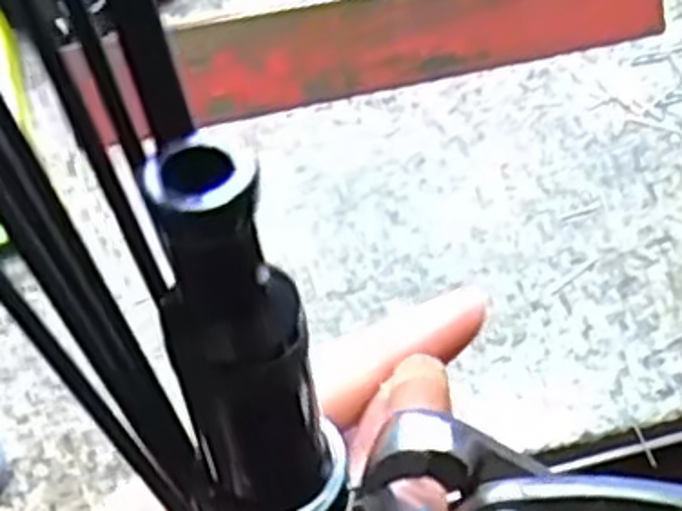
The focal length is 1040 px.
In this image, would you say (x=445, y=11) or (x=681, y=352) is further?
(x=445, y=11)

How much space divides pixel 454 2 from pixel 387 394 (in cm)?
25.7

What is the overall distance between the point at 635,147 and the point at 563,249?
5.3cm

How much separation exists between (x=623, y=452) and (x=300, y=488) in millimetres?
213

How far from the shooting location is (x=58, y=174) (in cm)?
40.8

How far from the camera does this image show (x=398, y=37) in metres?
0.41

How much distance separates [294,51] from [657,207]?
14.7 centimetres

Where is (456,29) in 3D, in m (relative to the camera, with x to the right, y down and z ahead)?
(0.045, -0.086, 0.413)

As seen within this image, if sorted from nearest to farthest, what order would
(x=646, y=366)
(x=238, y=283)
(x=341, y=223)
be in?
(x=238, y=283) < (x=646, y=366) < (x=341, y=223)

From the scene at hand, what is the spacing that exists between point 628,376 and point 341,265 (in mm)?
109

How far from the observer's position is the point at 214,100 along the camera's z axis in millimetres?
407

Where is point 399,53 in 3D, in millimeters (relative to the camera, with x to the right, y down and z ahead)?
(23, -77, 414)

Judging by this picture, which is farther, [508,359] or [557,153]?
[557,153]

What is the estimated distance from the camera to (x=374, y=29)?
41.1 centimetres

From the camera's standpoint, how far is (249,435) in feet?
0.47

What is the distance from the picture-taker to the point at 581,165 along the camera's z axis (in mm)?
393

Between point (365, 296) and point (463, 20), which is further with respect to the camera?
point (463, 20)

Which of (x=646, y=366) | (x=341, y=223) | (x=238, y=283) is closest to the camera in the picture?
(x=238, y=283)

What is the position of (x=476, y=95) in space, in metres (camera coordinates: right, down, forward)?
(0.053, -0.062, 0.412)

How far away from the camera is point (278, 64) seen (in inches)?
15.96

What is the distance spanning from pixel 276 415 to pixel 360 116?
280 millimetres

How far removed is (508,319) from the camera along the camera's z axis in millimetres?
363

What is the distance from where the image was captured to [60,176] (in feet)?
1.34
